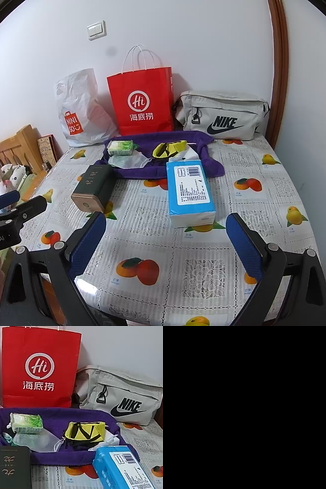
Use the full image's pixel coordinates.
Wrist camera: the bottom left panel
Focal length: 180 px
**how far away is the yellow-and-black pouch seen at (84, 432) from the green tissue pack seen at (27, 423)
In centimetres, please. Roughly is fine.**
15

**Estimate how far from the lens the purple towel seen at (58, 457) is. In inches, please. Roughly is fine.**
15

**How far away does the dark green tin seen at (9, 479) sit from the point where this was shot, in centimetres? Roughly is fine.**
26

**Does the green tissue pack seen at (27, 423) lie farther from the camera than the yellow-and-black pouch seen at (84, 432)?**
No.

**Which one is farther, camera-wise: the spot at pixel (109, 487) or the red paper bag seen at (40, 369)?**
red paper bag seen at (40, 369)

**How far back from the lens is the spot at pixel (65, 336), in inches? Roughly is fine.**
20

